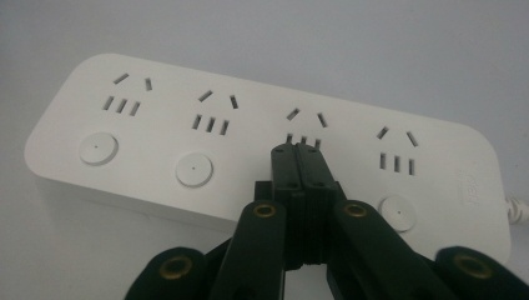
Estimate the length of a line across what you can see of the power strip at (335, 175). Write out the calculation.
True size ≈ 20.0 cm
Endpoints: (42, 116), (504, 209)
Size in the image = √((504 − 42)² + (209 − 116)²) = 471 px
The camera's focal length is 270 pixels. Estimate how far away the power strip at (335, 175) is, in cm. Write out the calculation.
Depth = focal length × true size ÷ size in the image = 270 × 20.0 ÷ 471 = 11.5 cm
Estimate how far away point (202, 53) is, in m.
0.180
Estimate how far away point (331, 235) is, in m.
0.073
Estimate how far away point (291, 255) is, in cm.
7.6
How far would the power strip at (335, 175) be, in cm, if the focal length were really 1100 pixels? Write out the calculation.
Depth = focal length × true size ÷ size in the image = 1100 × 20.0 ÷ 471 = 46.7 cm
